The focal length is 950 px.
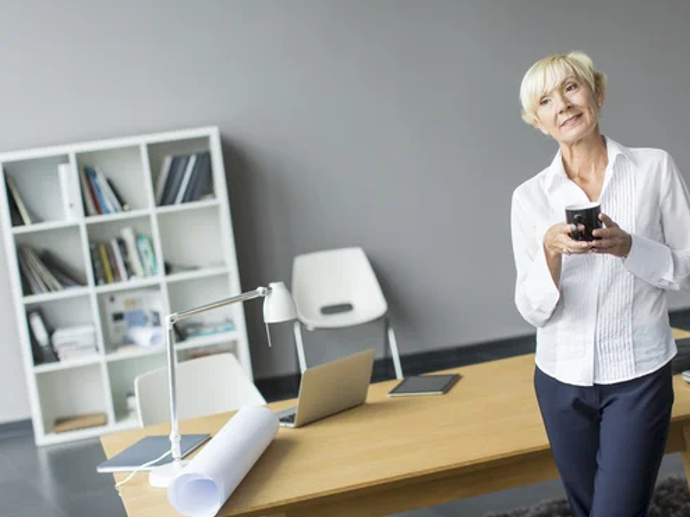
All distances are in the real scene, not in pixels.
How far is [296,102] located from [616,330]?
398 centimetres

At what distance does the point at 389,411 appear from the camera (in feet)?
9.22

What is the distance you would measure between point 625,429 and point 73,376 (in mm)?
4195

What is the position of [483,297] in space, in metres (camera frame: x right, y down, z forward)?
(0.92, 0.26, 6.30)

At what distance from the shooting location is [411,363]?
6185 millimetres

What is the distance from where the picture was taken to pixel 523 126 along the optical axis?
629 centimetres

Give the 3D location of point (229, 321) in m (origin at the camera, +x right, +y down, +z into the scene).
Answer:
(-0.71, 0.38, 5.77)

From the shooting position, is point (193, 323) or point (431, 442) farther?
point (193, 323)

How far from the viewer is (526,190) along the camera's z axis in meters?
2.33

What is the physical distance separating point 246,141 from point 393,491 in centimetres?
376

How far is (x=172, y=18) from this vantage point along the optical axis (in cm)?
569

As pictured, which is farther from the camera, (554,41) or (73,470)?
(554,41)

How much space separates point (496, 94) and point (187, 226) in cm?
220

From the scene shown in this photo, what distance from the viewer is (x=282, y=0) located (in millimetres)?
5832

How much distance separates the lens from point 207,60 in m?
5.75

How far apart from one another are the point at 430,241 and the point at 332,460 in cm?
387

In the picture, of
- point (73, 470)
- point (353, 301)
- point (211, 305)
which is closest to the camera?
point (211, 305)

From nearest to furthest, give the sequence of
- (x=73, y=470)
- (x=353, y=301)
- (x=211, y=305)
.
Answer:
(x=211, y=305) < (x=73, y=470) < (x=353, y=301)

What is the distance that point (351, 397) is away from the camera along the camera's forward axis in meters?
2.85

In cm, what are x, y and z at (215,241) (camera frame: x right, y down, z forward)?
(-80, -10, 583)

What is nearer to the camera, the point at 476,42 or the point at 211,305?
the point at 211,305

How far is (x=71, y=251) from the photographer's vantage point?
565 cm

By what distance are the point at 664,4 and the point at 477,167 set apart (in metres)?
1.77
